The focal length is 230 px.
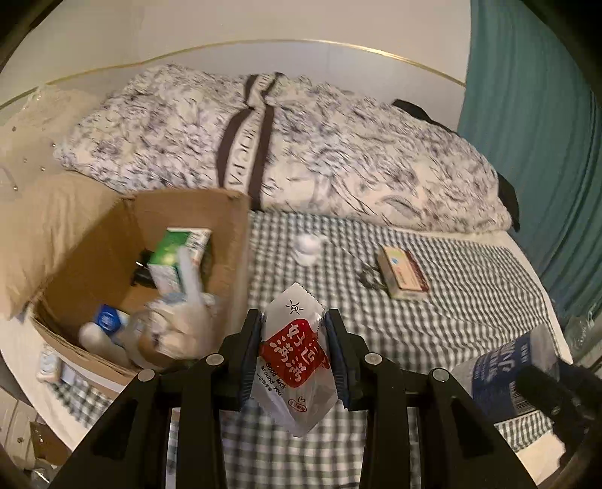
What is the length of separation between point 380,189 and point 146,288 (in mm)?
519

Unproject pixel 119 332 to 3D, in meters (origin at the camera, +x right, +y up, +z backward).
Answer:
(-0.223, -0.097, -0.226)

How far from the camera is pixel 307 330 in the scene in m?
0.106

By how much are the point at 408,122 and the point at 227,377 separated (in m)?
0.858

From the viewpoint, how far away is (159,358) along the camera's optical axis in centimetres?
23.7

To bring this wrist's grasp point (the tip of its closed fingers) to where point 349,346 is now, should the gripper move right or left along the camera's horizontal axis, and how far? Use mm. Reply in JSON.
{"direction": "right", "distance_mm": 22}

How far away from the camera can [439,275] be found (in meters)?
0.415

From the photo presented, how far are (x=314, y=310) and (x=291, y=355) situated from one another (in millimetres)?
27

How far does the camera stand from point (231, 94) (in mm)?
655

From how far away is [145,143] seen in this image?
48.0 cm

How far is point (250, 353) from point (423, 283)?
36.6 cm

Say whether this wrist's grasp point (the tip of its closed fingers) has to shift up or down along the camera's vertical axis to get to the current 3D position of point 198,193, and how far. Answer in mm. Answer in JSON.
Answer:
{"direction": "up", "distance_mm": 126}

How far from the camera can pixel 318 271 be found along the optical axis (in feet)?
1.338

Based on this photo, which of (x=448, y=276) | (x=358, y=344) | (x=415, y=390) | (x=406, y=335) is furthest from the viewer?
(x=448, y=276)

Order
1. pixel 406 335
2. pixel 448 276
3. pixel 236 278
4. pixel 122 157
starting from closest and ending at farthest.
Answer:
pixel 236 278
pixel 406 335
pixel 448 276
pixel 122 157

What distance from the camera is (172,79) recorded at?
1.758 ft

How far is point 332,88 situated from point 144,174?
69.0 centimetres

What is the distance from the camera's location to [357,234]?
0.494 meters

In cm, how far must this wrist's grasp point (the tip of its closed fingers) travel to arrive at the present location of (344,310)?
23.2

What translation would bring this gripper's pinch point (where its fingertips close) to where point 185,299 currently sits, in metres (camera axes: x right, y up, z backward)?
(-0.134, -0.018, -0.137)

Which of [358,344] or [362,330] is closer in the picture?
[358,344]

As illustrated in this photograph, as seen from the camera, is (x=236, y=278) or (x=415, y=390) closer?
(x=415, y=390)

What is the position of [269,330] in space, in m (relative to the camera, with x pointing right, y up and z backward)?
(-0.011, -0.034, -0.104)

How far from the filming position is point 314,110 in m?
0.606

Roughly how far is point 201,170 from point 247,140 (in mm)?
130

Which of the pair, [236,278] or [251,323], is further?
[236,278]

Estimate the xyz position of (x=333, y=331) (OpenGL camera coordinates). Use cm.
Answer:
(1.8, -3.2, -9.7)
